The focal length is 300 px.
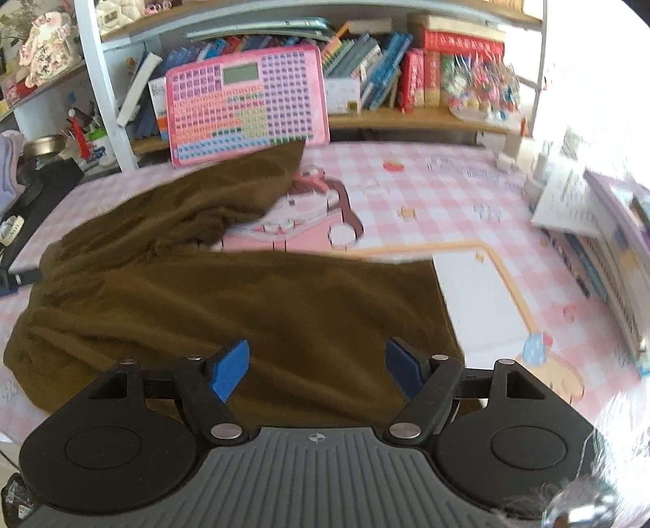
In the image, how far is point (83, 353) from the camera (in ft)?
0.766

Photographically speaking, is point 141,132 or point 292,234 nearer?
point 292,234

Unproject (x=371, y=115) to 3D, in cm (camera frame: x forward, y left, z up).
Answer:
(55.8, -11.8, 31.8)

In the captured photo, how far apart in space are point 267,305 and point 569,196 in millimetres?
431

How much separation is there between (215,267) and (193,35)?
1.621ft

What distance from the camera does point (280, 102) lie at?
1.662ft

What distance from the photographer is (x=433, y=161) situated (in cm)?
48.8

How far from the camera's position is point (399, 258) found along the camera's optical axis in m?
0.321

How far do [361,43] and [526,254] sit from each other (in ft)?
1.636

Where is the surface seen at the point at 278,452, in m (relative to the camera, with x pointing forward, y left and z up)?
(0.051, 0.007, -0.035)

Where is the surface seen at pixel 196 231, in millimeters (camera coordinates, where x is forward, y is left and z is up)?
(330, 136, 46)

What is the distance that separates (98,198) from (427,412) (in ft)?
2.212

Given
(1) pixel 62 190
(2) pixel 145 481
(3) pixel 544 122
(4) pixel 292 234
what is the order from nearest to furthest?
(2) pixel 145 481, (4) pixel 292 234, (3) pixel 544 122, (1) pixel 62 190

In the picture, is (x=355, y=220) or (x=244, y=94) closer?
(x=355, y=220)

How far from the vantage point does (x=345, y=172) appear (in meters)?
0.465

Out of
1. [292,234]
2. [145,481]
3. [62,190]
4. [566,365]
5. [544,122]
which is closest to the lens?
[145,481]

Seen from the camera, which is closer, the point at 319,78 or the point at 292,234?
the point at 292,234

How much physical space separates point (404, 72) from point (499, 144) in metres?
0.263

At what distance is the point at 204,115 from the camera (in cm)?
50.3

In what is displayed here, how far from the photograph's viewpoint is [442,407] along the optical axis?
64mm

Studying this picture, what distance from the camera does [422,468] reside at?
0.045m

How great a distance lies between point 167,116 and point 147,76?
0.343ft

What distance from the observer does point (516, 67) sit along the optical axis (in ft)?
1.488
